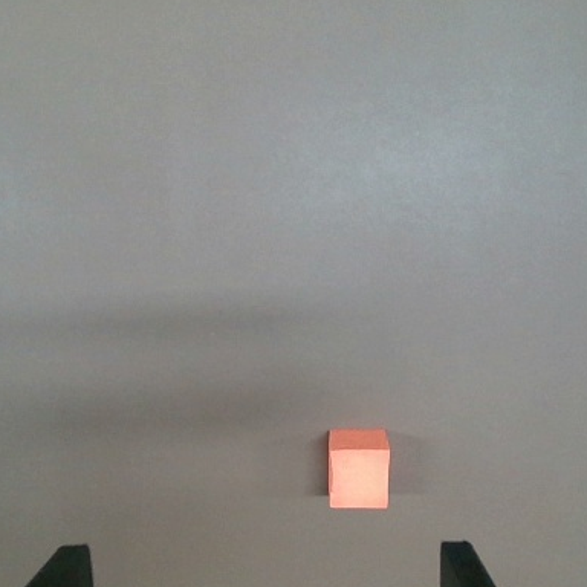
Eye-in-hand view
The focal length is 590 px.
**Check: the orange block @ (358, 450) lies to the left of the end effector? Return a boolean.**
false

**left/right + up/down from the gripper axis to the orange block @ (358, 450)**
right 6.6 cm / down 10.2 cm

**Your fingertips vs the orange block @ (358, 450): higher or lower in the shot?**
lower

